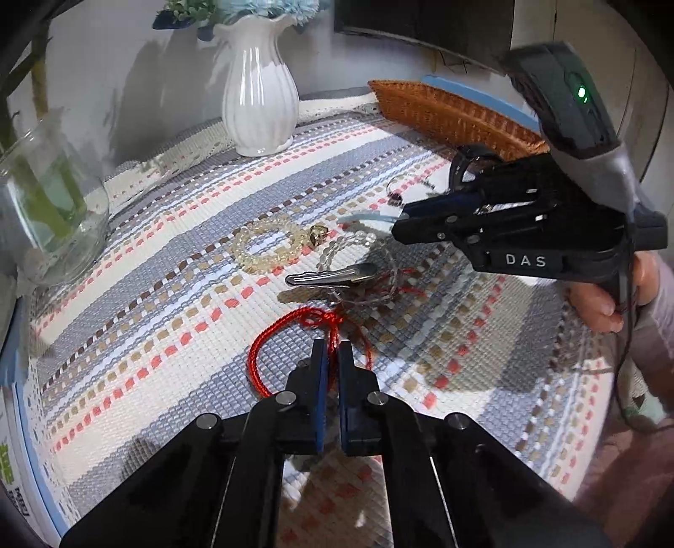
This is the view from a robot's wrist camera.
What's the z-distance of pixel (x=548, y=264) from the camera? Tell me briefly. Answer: Roughly 82 millimeters from the viewpoint.
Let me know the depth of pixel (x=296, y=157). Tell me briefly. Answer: About 270 millimeters from the camera.
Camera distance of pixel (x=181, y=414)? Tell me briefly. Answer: Approximately 108 millimeters.
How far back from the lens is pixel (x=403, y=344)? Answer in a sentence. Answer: The camera is 139 millimeters from pixel (x=403, y=344).
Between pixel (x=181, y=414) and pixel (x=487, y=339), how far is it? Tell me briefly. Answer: About 186 millimeters.
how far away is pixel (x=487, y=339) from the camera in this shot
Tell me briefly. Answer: About 141 millimeters.
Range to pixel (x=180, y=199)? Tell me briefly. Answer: Close to 222 millimeters.
